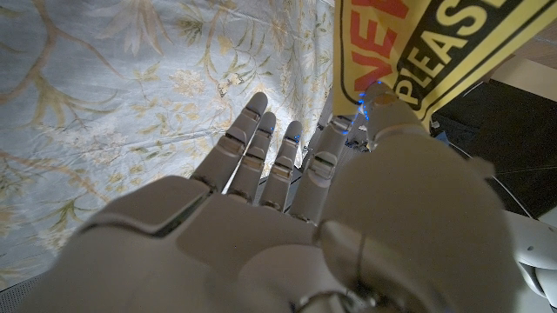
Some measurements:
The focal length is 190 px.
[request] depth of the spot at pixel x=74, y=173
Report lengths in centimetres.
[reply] Somewhere near 44.7 cm.
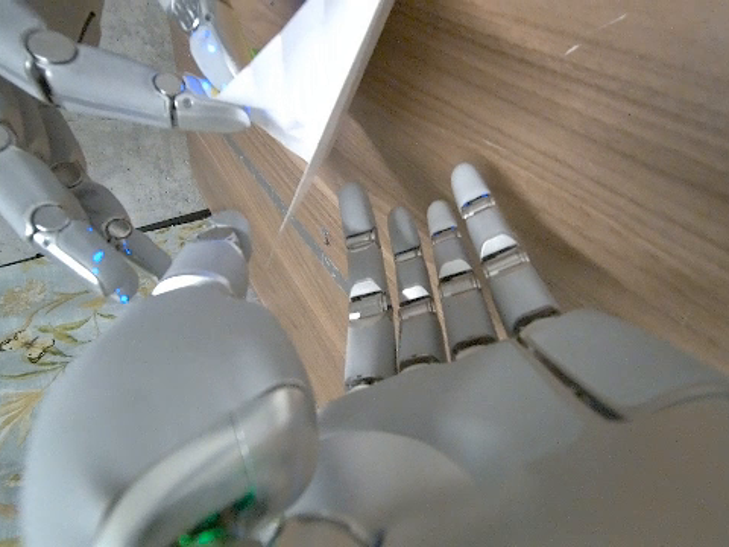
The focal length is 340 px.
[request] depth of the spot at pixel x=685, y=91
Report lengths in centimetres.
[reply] Somewhere near 12.5 cm.
